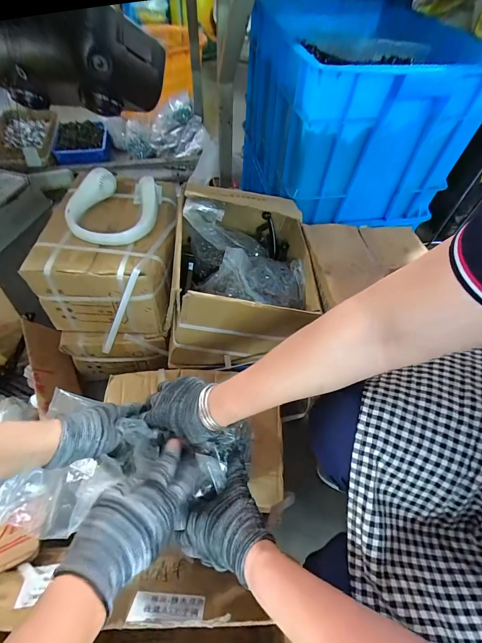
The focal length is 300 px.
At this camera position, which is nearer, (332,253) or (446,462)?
(446,462)

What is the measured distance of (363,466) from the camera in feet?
1.019

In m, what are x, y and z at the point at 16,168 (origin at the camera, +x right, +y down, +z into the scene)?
(-0.858, -0.586, 1.164)

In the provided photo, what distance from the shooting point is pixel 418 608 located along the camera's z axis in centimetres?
27.2

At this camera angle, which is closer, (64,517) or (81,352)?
(64,517)

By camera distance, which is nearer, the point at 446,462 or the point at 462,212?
the point at 446,462

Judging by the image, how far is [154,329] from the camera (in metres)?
0.642

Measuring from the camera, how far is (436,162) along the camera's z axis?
603 mm

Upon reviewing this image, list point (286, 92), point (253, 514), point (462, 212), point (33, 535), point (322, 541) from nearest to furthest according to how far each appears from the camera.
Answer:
point (253, 514) → point (33, 535) → point (286, 92) → point (322, 541) → point (462, 212)

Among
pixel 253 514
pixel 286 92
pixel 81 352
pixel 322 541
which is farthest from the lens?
pixel 81 352

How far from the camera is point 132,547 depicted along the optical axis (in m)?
0.274

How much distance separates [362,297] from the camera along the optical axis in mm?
295

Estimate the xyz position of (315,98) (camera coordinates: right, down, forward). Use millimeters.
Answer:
(116, -350, 478)

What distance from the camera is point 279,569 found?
0.941ft

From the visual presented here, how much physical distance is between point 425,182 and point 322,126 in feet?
0.926

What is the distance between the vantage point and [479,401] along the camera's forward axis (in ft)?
1.058

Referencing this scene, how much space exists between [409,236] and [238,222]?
1.130ft

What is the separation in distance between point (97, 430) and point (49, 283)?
1.037ft

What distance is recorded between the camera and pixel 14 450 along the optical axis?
304mm

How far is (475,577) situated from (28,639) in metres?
0.389

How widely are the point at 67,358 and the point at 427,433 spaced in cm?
69.8

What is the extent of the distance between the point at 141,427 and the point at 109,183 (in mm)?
523

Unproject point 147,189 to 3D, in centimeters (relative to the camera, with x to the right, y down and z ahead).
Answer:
(-19.8, -27.8, 64.4)
